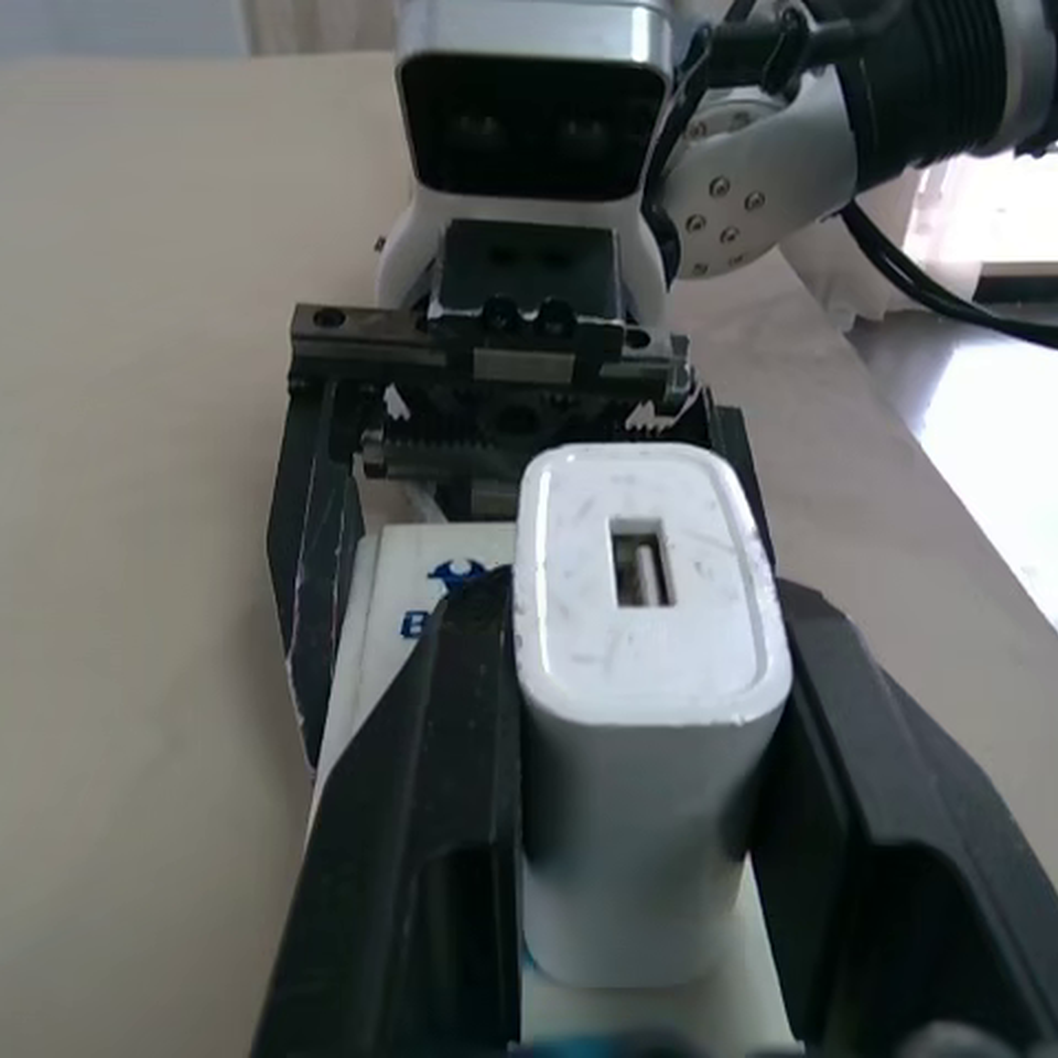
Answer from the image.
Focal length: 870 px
estimated width of the white charger: 20 mm
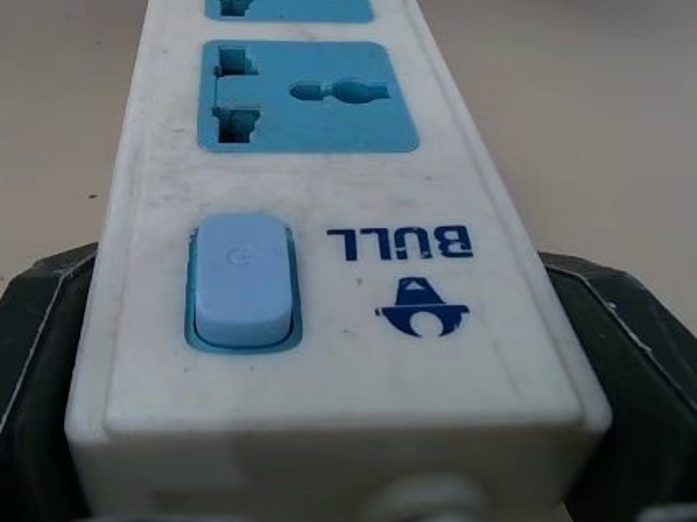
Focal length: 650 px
estimated width of the small switch: 10 mm
